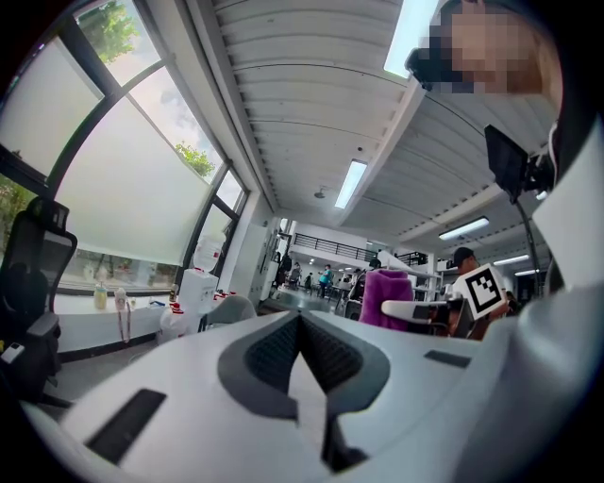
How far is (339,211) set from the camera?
3.575m

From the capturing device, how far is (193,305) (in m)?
1.209

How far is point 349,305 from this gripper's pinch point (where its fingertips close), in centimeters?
233.9

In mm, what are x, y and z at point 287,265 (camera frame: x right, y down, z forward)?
(-414, 720, 4359)

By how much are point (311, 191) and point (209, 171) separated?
200.5cm

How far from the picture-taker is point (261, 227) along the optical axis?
2750mm

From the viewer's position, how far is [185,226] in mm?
1647

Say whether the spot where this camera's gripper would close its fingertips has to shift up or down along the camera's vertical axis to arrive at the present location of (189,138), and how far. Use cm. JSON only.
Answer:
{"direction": "up", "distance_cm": 130.5}

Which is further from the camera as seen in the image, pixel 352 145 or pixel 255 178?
pixel 255 178

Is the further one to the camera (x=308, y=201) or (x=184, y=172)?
(x=308, y=201)

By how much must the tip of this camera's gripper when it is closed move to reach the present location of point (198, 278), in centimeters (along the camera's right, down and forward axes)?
(-106.2, 32.4, 116.0)

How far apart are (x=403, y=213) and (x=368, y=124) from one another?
227.2 centimetres

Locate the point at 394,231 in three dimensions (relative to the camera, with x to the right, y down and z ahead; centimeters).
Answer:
(276.8, -31.7, 375.1)

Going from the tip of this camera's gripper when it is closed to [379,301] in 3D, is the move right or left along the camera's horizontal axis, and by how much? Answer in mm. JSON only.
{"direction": "right", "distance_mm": 128}

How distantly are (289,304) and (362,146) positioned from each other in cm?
380.0

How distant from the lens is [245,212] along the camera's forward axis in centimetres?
284.2

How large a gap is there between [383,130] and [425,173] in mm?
980

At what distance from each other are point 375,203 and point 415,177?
1.050 m

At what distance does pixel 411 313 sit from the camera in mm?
169

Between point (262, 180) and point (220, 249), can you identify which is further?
point (262, 180)

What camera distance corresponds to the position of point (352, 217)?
3688mm

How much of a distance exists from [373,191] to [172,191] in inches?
123.53

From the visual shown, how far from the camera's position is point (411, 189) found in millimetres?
2046

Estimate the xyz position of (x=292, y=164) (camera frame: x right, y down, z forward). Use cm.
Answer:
(-15.3, -137.6, 233.4)

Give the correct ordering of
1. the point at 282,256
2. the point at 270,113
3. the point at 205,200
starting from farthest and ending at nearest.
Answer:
the point at 282,256 > the point at 205,200 > the point at 270,113

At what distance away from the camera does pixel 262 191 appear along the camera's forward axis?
306.2cm

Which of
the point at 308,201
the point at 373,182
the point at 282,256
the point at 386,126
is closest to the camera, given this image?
the point at 386,126
